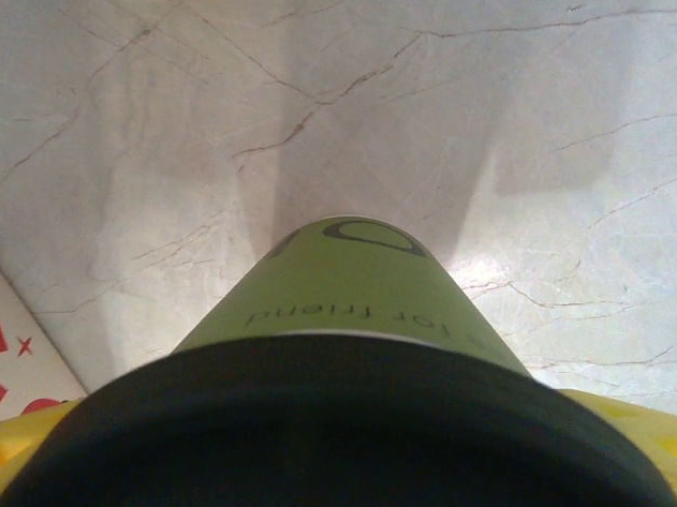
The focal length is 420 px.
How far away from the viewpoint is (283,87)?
13.0cm

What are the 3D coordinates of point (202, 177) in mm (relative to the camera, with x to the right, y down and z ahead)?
(-46, -26, 141)

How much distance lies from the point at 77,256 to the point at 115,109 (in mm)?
57

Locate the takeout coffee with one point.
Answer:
[353, 300]

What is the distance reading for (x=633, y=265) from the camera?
144 millimetres

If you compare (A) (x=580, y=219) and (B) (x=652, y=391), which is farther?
(B) (x=652, y=391)

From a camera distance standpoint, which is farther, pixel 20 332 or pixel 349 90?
pixel 20 332

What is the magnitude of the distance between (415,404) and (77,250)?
0.493 feet

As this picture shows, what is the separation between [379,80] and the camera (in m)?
0.128

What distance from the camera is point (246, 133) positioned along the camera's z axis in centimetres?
13.5

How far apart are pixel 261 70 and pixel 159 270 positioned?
7.9cm

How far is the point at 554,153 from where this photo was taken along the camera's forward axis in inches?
5.23

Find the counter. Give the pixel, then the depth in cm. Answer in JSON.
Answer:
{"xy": [317, 91], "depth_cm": 13.0}

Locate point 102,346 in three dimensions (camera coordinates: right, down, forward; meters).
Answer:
(-0.094, 0.037, 0.166)

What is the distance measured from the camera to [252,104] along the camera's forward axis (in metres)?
0.132

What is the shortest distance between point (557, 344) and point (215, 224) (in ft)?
0.432

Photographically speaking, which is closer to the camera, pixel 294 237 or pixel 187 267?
pixel 294 237

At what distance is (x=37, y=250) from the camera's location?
0.153 metres

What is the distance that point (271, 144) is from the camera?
0.446 ft
